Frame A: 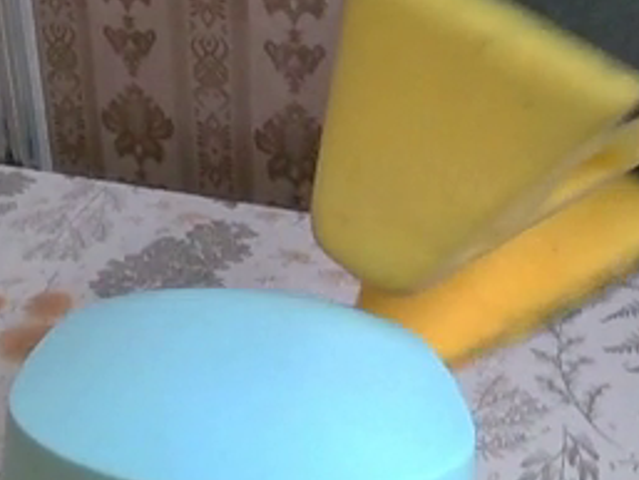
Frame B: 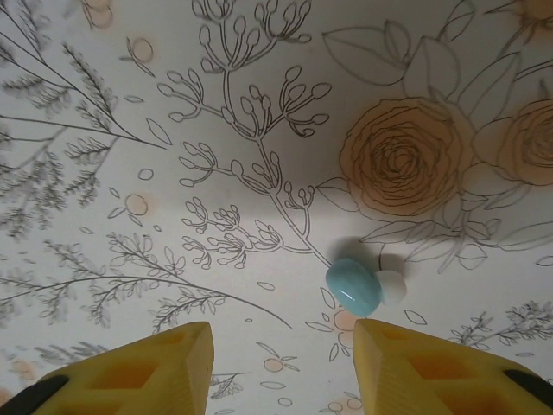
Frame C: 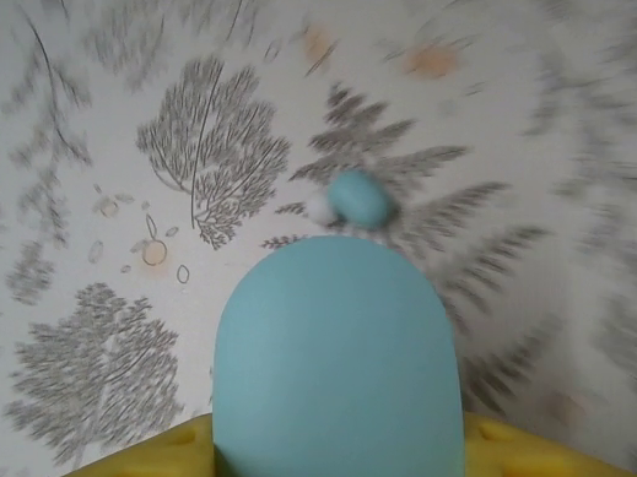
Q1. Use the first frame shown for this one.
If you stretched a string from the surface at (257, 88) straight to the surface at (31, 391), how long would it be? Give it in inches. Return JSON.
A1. {"result_in": 27.1}

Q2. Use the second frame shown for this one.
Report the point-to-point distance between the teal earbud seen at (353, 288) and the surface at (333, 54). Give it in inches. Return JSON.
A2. {"result_in": 2.9}

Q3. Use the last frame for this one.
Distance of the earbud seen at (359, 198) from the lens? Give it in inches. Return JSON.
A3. {"result_in": 6.0}

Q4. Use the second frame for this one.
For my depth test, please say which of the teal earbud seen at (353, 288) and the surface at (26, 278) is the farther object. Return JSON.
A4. {"result": "surface at (26, 278)"}

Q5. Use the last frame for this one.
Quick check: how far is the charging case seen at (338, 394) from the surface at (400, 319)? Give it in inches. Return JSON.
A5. {"result_in": 0.6}

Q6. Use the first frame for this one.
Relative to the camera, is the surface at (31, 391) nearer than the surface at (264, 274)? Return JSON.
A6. {"result": true}

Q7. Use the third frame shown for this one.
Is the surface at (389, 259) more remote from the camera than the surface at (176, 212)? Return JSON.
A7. {"result": false}

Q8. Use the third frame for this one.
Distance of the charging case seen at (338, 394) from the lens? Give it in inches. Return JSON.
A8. {"result_in": 2.9}

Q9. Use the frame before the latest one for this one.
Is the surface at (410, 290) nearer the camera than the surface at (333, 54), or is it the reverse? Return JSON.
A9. {"result": "surface at (333, 54)"}

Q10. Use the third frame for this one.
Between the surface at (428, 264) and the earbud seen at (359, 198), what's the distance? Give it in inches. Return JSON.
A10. {"result_in": 1.3}

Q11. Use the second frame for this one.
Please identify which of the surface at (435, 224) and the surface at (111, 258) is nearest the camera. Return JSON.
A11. {"result": "surface at (435, 224)"}

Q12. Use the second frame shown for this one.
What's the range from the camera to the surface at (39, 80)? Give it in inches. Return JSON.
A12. {"result_in": 4.6}

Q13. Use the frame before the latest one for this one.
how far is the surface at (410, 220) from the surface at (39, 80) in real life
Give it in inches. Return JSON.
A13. {"result_in": 5.4}

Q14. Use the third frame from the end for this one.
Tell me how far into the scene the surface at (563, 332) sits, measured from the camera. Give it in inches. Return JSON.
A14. {"result_in": 22.7}

